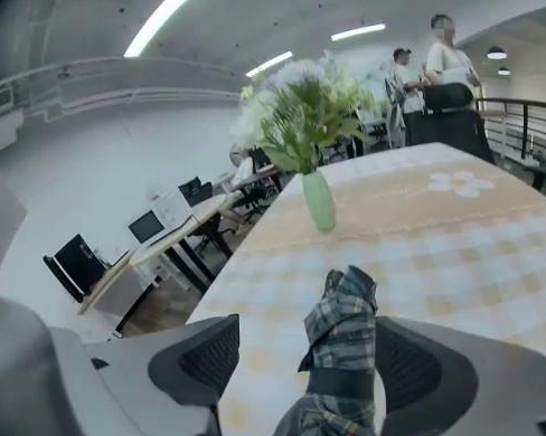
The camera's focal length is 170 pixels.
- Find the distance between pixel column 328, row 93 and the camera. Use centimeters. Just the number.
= 23.1
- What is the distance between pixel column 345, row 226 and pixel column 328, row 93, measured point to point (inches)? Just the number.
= 11.5
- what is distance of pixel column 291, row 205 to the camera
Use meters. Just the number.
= 0.656
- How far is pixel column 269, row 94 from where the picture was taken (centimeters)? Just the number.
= 25.9
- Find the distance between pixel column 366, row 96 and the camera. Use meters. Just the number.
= 0.233
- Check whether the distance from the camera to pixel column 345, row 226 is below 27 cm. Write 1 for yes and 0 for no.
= 0
